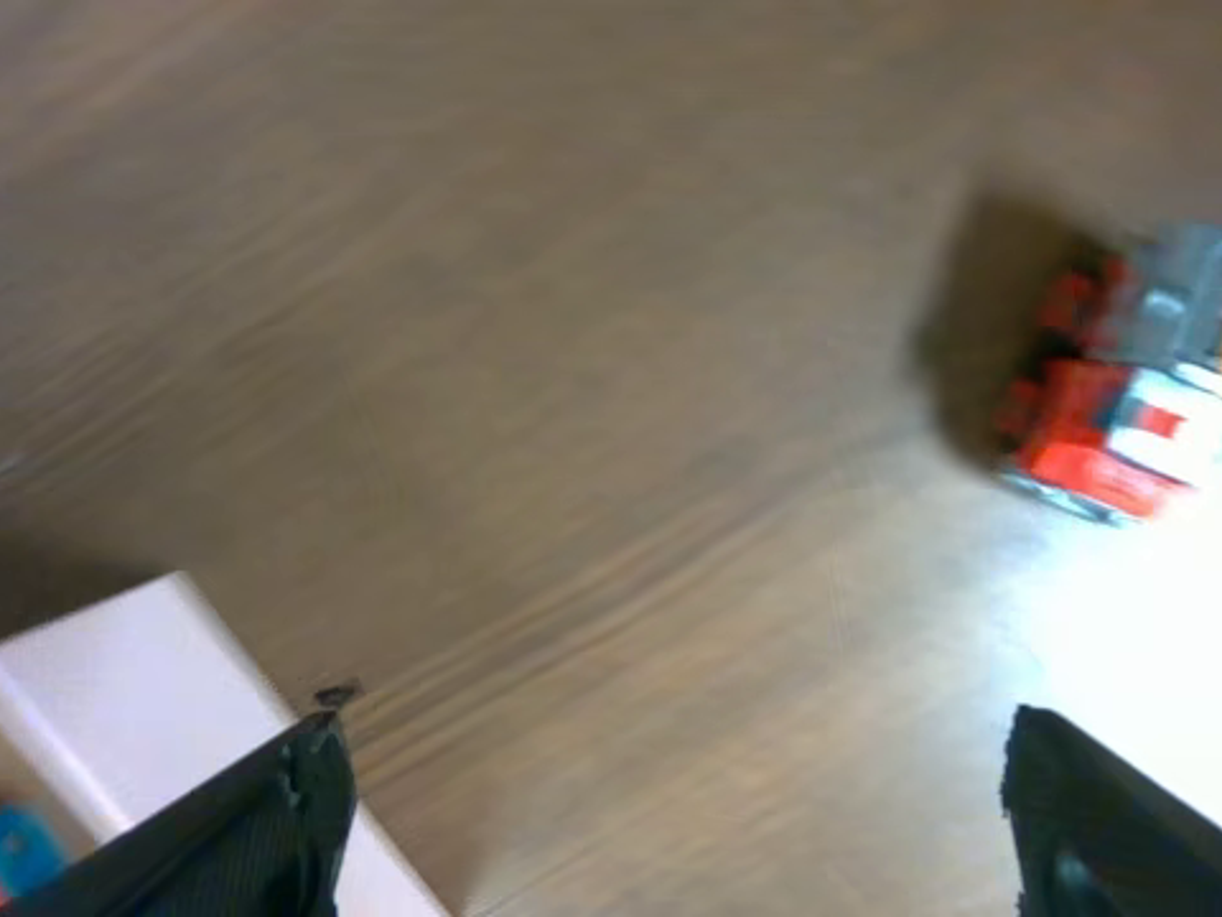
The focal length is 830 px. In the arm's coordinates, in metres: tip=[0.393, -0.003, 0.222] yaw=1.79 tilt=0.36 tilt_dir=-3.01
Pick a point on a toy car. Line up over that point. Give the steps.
Toy car: at (1169, 327)
Spot straight below the gripper: (642, 504)
Error right in the image ≈ 0.168 m
Error up in the image ≈ 0.064 m
Image right, in the arm's axes = (cos(yaw), sin(yaw)) = (cos(1.79), sin(1.79)) = (-0.217, 0.976)
Image up, in the arm's axes = (-sin(yaw), cos(yaw)) = (-0.976, -0.217)
Move = error right × image right + error up × image up = 0.168 × (-0.217, 0.976) + 0.064 × (-0.976, -0.217) = (-0.099, 0.150) m
Goal = tip + move = (0.393, -0.003) + (-0.099, 0.150) = (0.294, 0.147) m
Length of the move = √((-0.099)² + 0.150²) = 0.180 m
Lined up already (within 0.02 m)? 0.180 ≥ 0.02, so no
